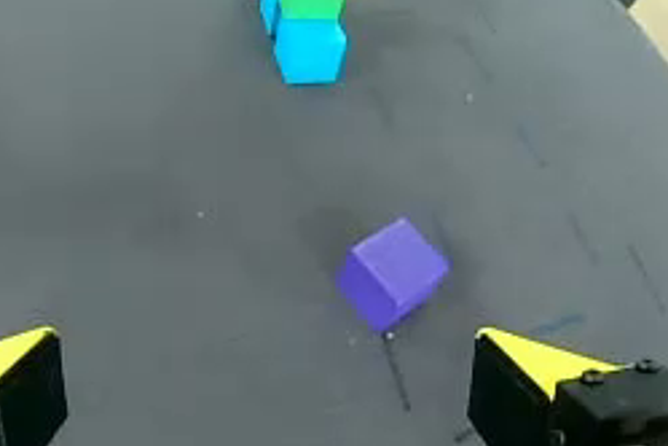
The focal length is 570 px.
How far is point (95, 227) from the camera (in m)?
0.238
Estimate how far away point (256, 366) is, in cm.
20.7
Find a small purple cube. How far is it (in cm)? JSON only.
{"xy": [393, 267], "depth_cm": 21.1}
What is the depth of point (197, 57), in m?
0.319
